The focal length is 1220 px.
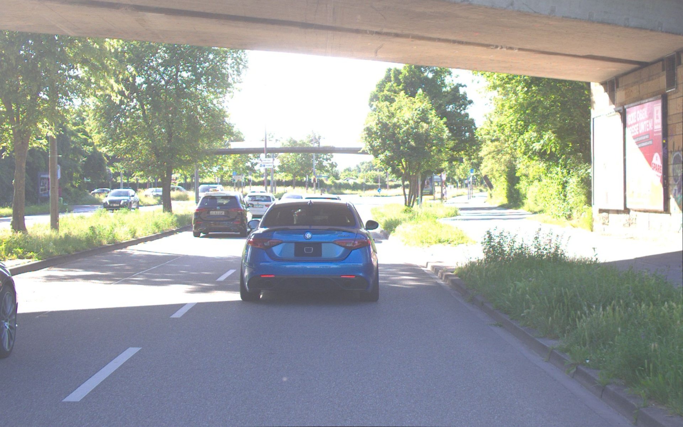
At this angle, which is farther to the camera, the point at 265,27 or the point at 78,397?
the point at 265,27

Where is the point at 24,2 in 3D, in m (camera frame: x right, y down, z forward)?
(-5.05, -3.29, 19.54)

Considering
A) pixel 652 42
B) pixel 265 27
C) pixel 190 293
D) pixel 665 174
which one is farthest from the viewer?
pixel 665 174

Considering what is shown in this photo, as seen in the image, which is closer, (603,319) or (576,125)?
(603,319)

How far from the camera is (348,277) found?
1531 cm

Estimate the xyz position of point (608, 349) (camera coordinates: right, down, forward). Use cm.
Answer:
(224, 116, 1017)

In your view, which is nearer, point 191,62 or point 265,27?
point 265,27

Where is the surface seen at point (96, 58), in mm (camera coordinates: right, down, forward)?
(-6564, -4046, 33009)

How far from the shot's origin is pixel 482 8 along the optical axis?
20.7 metres

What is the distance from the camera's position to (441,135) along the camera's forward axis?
62944mm

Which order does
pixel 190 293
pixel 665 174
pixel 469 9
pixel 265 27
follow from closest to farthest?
pixel 190 293 < pixel 469 9 < pixel 265 27 < pixel 665 174

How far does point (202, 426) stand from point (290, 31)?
16579mm

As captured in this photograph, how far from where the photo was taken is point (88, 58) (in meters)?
33.6

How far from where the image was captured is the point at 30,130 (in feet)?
110

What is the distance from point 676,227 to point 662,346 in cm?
2075

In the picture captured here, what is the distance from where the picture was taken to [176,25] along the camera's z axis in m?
22.6

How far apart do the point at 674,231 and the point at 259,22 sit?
12.3m

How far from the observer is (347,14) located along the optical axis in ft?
70.4

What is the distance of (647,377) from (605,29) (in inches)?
643

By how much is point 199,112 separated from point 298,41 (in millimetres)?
27889

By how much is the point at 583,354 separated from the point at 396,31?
14757mm

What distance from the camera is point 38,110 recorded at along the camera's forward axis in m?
32.9

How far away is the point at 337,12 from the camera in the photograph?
21.2 meters
